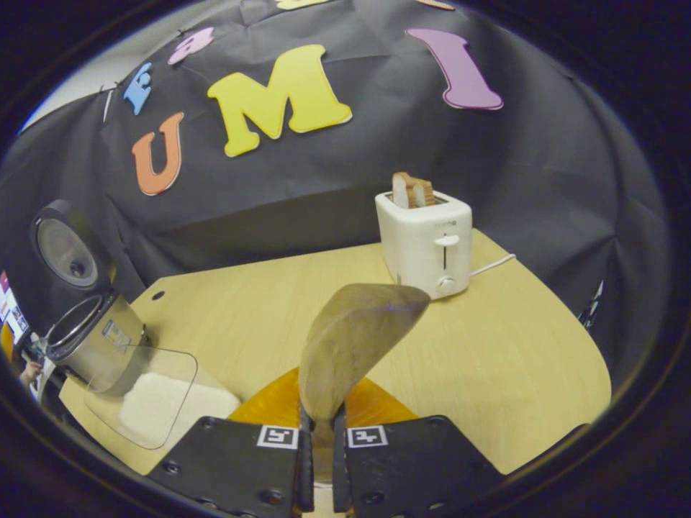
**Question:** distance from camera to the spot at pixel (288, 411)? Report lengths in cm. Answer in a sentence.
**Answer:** Its depth is about 8.1 centimetres.

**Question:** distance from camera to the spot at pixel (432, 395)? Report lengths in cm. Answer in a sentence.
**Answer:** Its depth is about 21.5 centimetres.

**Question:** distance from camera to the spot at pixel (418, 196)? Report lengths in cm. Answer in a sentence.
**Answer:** Its depth is about 37.2 centimetres.

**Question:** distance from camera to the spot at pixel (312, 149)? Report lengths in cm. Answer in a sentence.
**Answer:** Its depth is about 49.6 centimetres.

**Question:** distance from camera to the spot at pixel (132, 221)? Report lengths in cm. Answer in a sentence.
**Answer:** Its depth is about 67.2 centimetres.

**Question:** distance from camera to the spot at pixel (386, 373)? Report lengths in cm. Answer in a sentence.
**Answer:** Its depth is about 26.0 centimetres.

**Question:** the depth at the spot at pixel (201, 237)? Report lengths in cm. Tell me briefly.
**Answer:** Maybe 66.0 centimetres.

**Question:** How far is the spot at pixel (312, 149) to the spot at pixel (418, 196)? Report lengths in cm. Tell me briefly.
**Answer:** 28.8 centimetres

